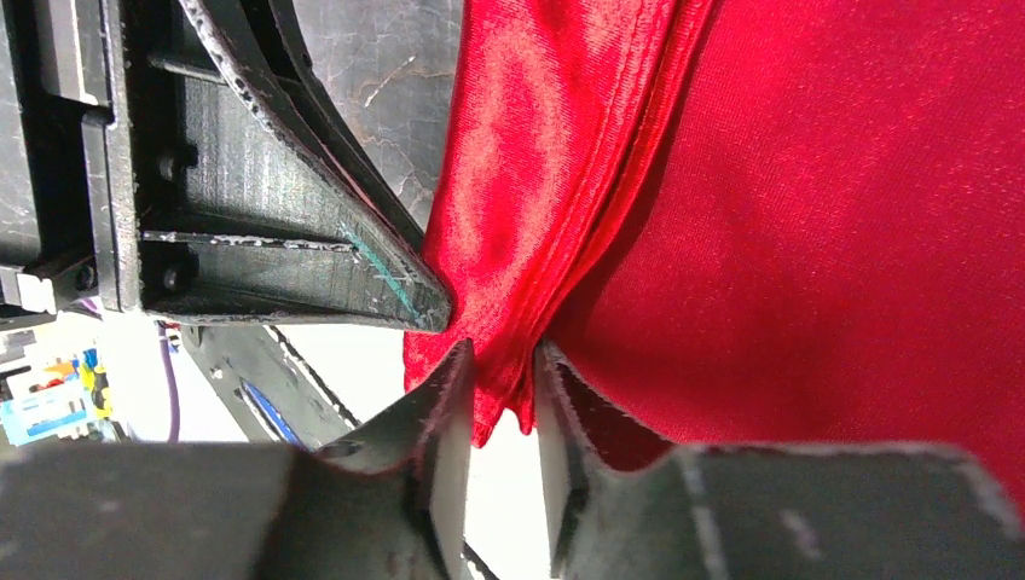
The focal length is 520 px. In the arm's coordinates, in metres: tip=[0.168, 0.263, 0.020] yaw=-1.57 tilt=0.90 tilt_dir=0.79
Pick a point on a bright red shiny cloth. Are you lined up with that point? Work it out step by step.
Bright red shiny cloth: at (795, 307)
Where the gripper would land if it went straight down: (504, 350)
Offset right in the image ≈ 0.070 m
Offset up in the image ≈ 0.026 m
Image right, in the arm's axes = (cos(yaw), sin(yaw)) = (cos(-1.57), sin(-1.57)) = (0.001, -1.000)
Image up, in the arm's axes = (-sin(yaw), cos(yaw)) = (1.000, 0.001)
Move = offset right × image right + offset up × image up = 0.070 × (0.001, -1.000) + 0.026 × (1.000, 0.001) = (0.026, -0.070) m
Goal = tip + move = (0.168, 0.263) + (0.026, -0.070) = (0.194, 0.193) m
Distance to move = √(0.026² + (-0.070)²) = 0.075 m
Lined up (within 0.02 m)? 0.075 ≥ 0.02, so no
